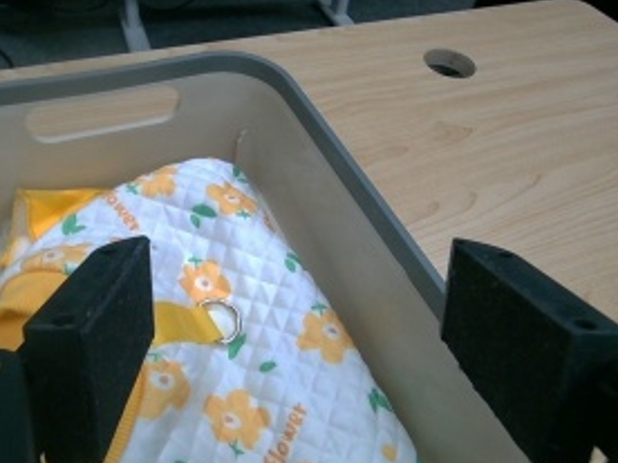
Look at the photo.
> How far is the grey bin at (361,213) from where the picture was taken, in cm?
~22.7 cm
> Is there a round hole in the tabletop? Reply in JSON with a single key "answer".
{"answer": "yes"}
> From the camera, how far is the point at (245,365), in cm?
~22.5 cm
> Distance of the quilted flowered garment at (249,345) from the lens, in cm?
~23.0 cm
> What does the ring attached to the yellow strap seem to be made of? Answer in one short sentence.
It seems to be made of metal.
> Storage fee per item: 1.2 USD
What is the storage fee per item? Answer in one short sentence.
The storage fee per item is 1.2 USD.
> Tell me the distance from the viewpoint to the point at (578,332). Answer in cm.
~7.0 cm
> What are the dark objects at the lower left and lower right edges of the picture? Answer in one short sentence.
They are the black fingers of a gripper.
